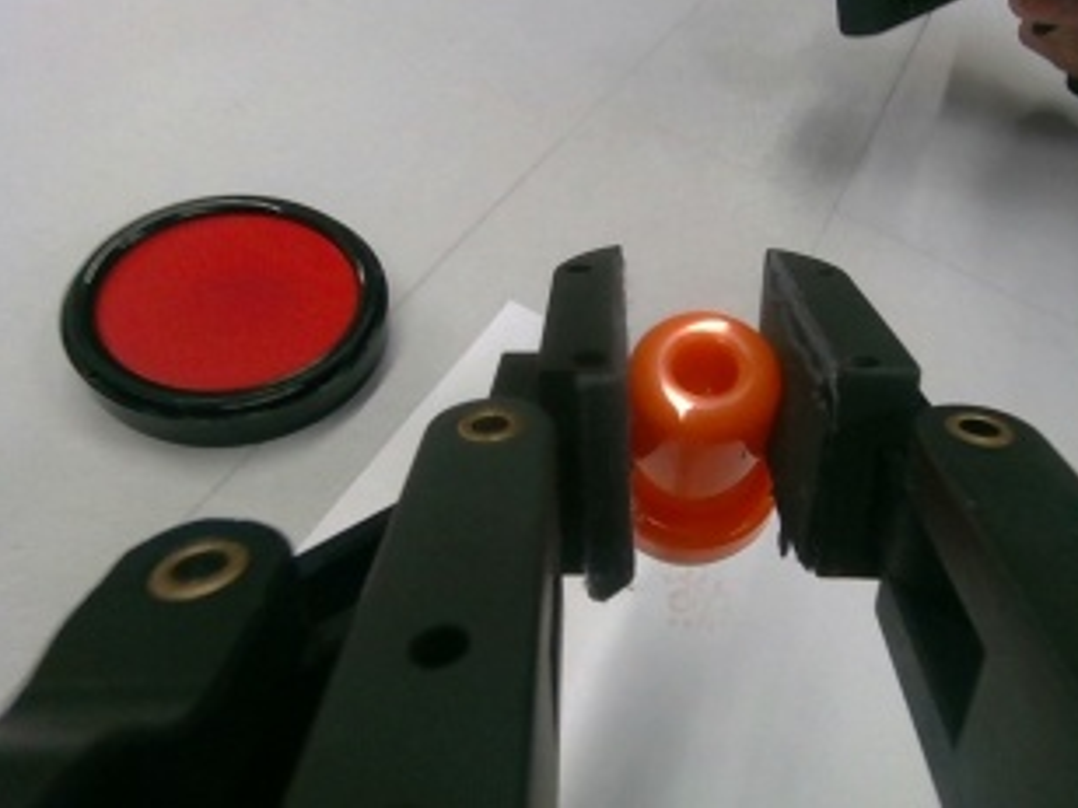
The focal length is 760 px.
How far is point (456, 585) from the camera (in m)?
0.06
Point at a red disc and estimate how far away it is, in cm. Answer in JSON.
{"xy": [225, 306], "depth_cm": 17.3}
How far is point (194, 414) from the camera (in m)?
0.16
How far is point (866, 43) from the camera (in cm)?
35.0
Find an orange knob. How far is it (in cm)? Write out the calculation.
Position in the image: (705, 369)
Edge pixels: (705, 313), (705, 561)
Span in pixels = 561 - 313 = 248 px
Real span ~ 3.2 cm
Depth = focal length * real span / span in pixels = 760 * 3.2 / 248 = 9.8 cm
